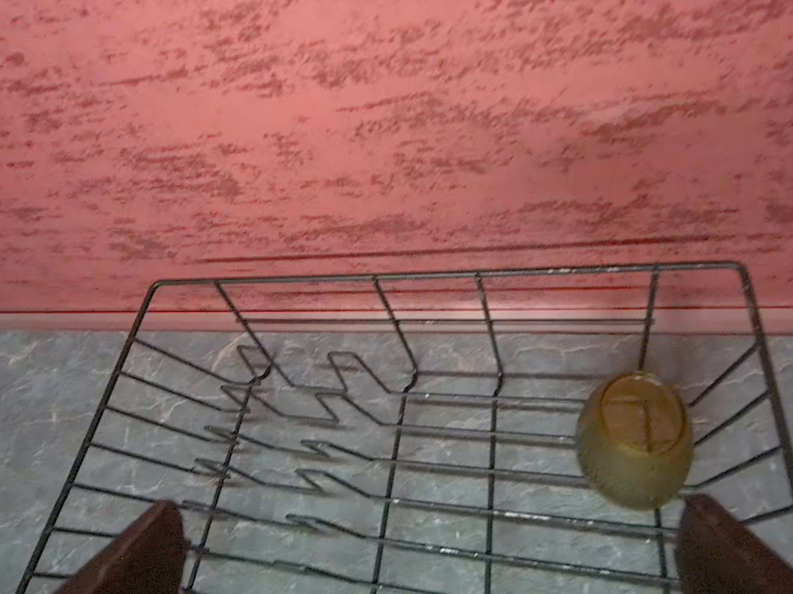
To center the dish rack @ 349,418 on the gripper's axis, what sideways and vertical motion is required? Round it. Left 6 cm and down 24 cm.
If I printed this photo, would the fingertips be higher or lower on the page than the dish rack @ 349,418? Lower.
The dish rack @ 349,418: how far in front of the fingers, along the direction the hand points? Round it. 27 cm.
